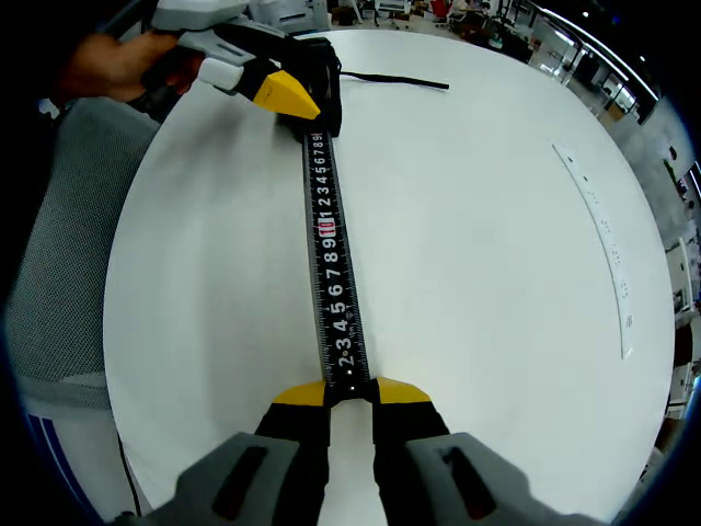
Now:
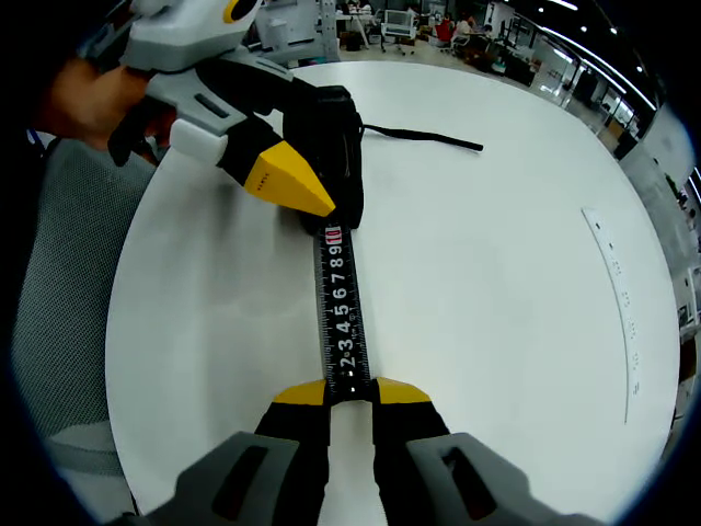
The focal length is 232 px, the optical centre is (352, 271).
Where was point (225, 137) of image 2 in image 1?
[241, 68]
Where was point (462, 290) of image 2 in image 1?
[428, 179]
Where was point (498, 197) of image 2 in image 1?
[463, 121]
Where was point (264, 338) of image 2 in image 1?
[257, 219]
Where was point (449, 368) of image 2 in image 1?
[420, 236]
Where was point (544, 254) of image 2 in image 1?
[510, 165]
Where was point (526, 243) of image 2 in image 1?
[490, 154]
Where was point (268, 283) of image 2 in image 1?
[263, 180]
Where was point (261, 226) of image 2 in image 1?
[258, 145]
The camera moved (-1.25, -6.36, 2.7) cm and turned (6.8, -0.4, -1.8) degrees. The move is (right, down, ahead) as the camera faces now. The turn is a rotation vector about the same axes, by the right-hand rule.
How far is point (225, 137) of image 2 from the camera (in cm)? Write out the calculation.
Match in image 1: (241, 68)
Lens distortion: too large to triangulate
Estimated depth ≈ 8.6 cm
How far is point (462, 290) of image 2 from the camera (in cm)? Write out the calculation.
Match in image 1: (428, 179)
Lens distortion: too large to triangulate
Estimated depth ≈ 14.5 cm
